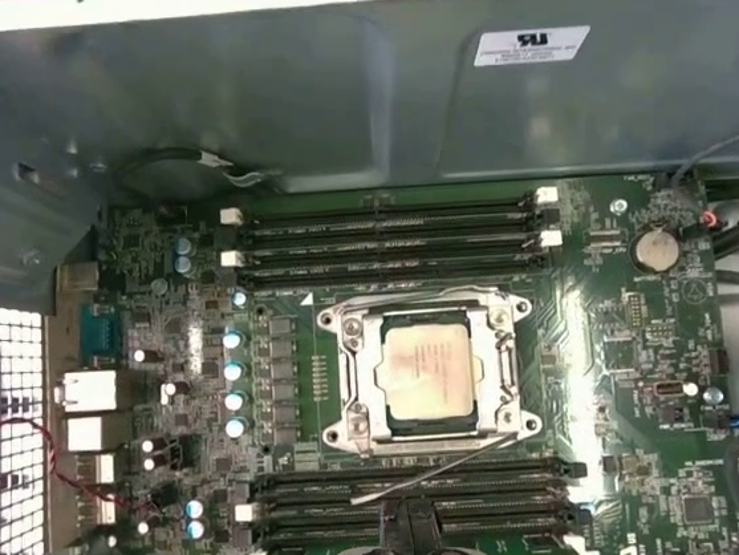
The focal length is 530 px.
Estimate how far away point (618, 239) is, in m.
0.256
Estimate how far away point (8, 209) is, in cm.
17.0
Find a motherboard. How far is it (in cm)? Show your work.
Position in the image: (320, 348)
Edges: (130, 418), (726, 396)
Size in the image = sqrt((726 - 130)^2 + (418 - 396)^2) = 596 px
Physical size: about 28.4 cm
Distance = focal length * physical size / size in the image = 530 * 28.4 / 596 = 25.3 cm
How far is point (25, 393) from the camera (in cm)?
20.8
